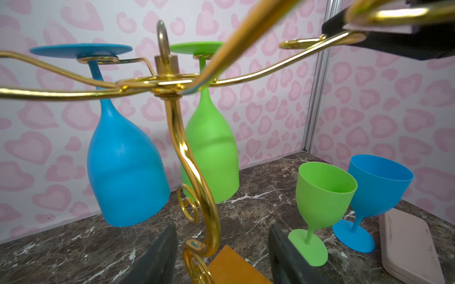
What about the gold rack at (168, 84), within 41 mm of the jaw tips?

no

